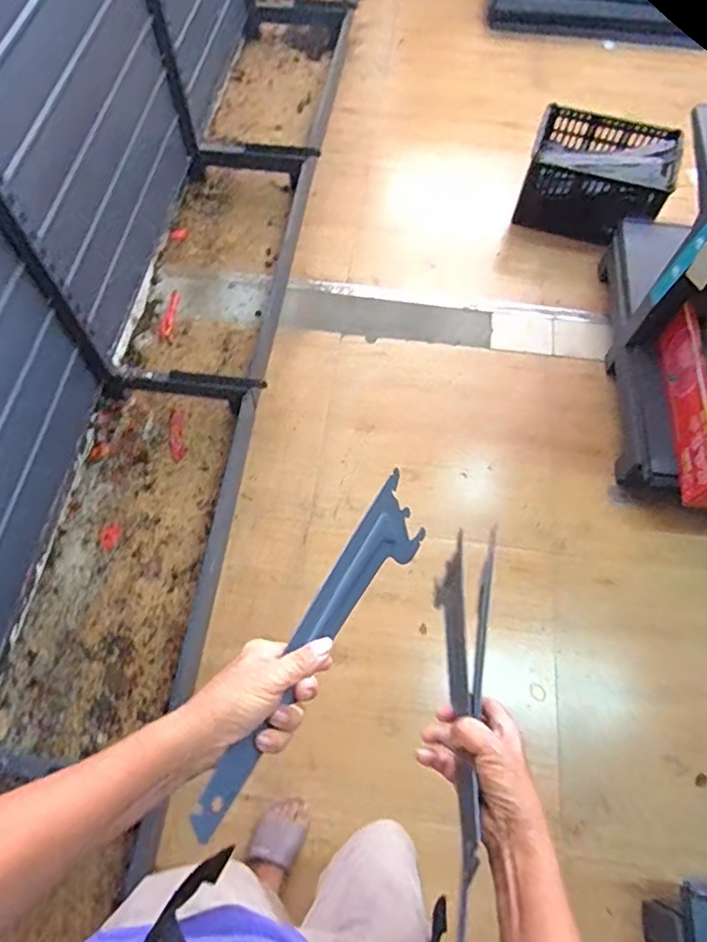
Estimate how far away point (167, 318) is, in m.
1.538
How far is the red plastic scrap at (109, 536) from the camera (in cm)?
129.8
